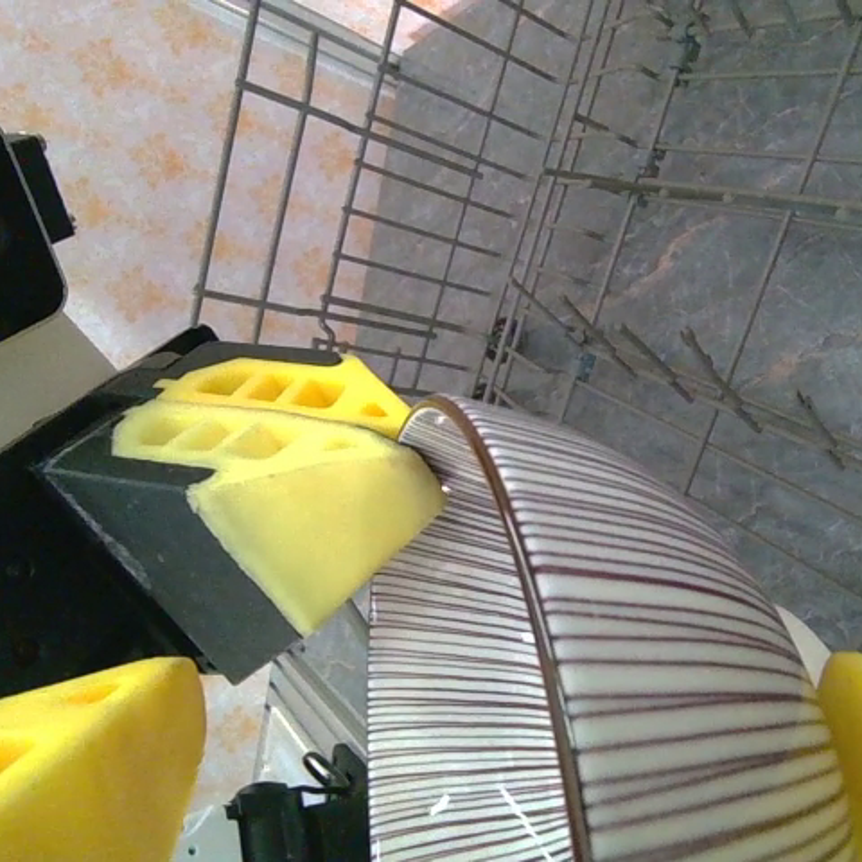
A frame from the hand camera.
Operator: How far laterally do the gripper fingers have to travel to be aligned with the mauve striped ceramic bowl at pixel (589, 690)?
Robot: 0.8 cm to the right.
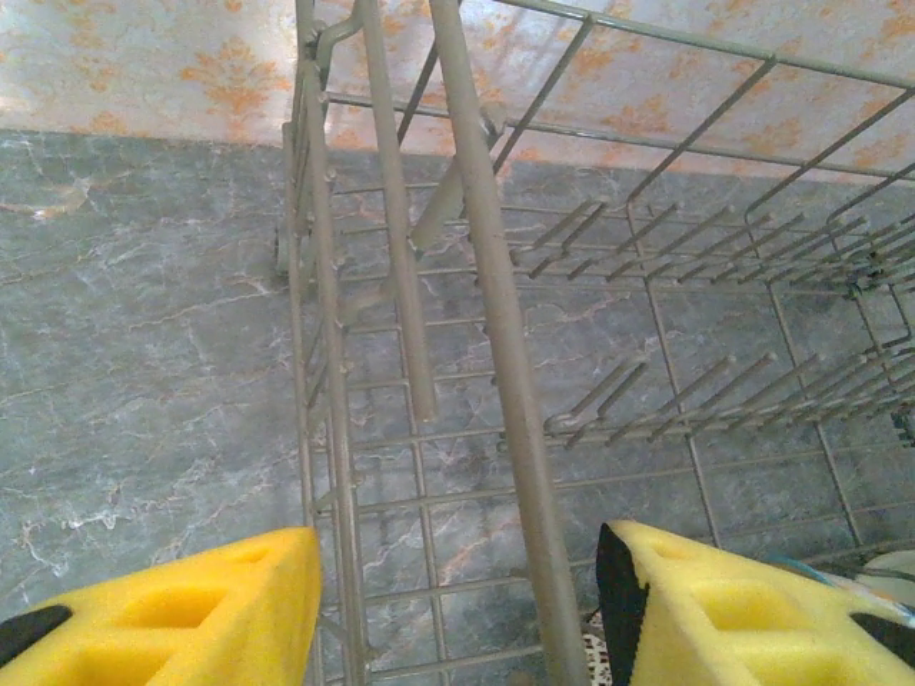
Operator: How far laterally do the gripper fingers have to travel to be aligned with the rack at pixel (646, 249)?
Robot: 14.4 cm to the right.
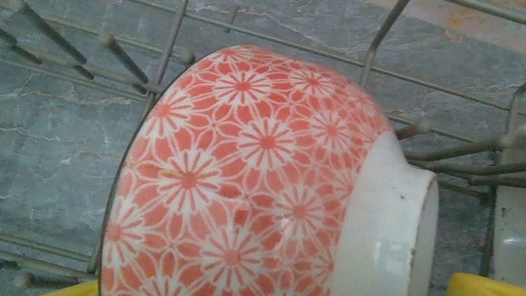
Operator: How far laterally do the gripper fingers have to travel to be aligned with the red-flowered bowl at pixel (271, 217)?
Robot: 0.4 cm to the left.
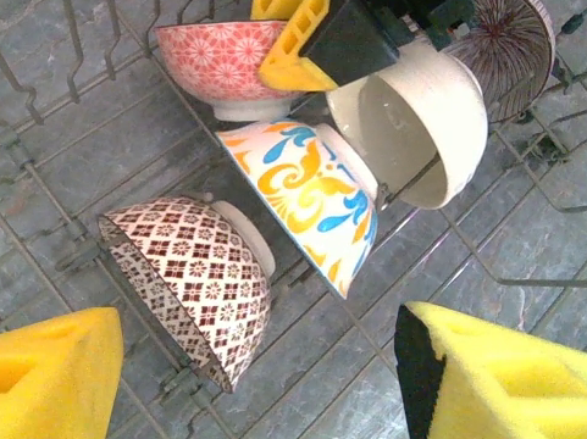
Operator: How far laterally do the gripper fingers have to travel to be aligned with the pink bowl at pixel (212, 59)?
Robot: 2.5 cm to the left.
